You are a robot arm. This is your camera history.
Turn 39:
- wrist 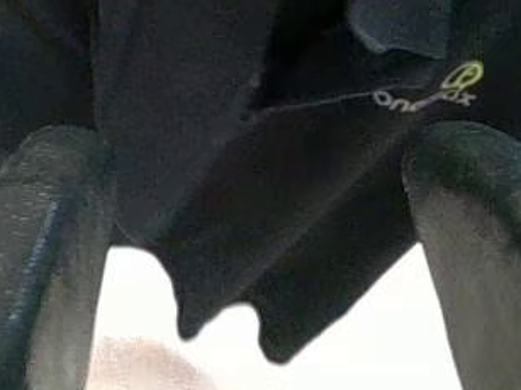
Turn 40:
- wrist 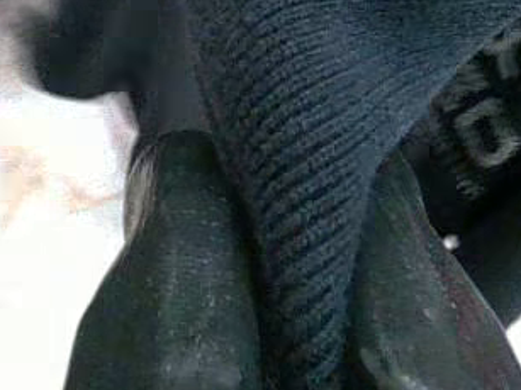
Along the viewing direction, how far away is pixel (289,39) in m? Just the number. 0.065
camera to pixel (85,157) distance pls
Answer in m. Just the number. 0.922
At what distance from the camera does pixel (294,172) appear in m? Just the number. 0.061
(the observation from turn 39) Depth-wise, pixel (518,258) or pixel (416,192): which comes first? pixel (518,258)
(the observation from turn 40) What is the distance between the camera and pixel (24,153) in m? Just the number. 0.910
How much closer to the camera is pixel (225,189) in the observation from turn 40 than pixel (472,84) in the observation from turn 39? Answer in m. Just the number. 0.290
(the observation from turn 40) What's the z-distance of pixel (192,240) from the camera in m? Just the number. 0.061
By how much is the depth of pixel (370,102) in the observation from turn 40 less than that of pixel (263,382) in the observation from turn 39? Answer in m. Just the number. 0.798
